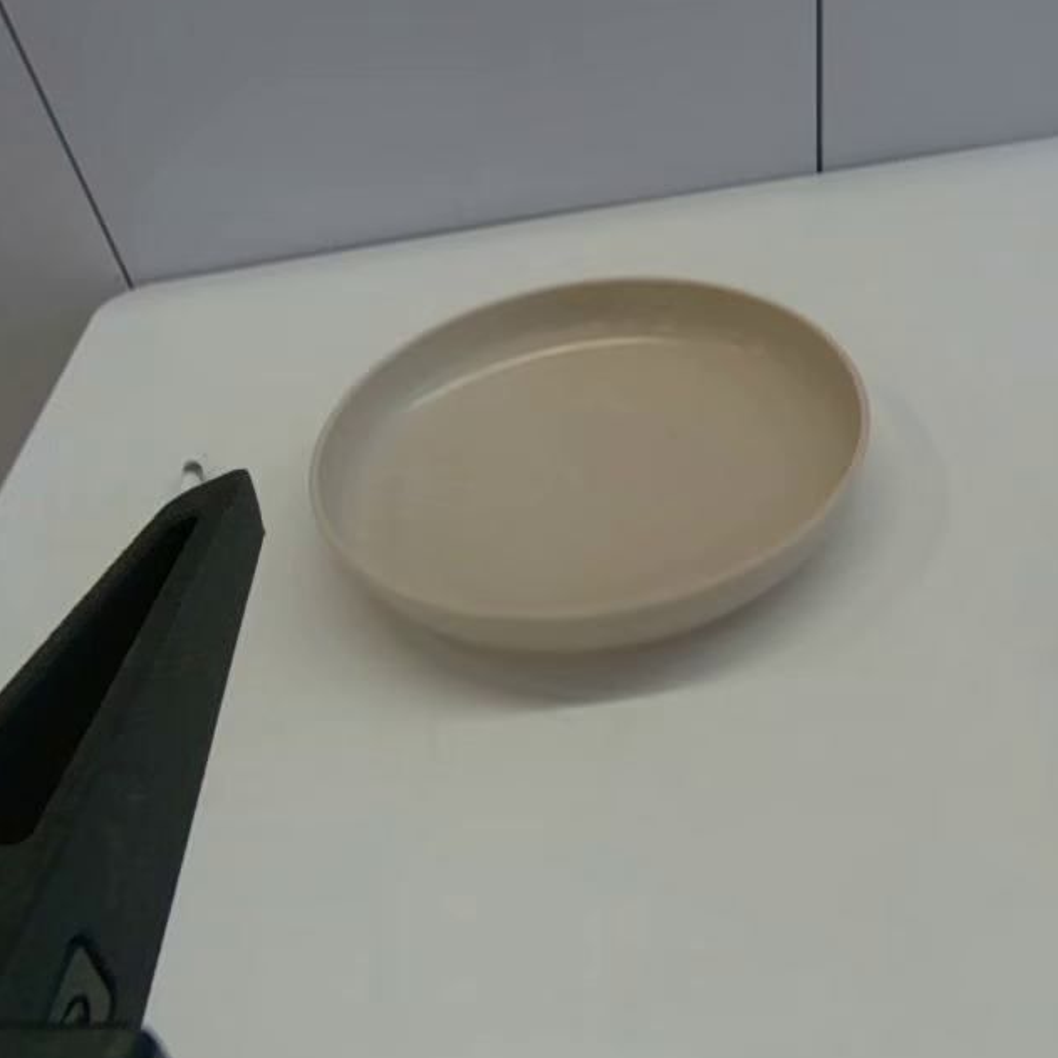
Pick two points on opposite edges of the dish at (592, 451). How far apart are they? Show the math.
True size ≈ 20.6 cm
Opposite edges: (313, 502), (867, 432)
Apparent size = √((867 - 313)² + (502 - 432)²) = 558 px
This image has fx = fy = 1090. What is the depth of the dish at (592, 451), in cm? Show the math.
Depth = focal length × true size / apparent size = 1090 × 20.6 / 558 = 40.2 cm
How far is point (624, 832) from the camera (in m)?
0.32
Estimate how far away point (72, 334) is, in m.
0.66
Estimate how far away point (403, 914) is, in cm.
30.7
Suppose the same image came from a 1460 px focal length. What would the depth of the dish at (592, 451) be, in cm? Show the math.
Depth = focal length × true size / apparent size = 1460 × 20.6 / 558 = 53.9 cm
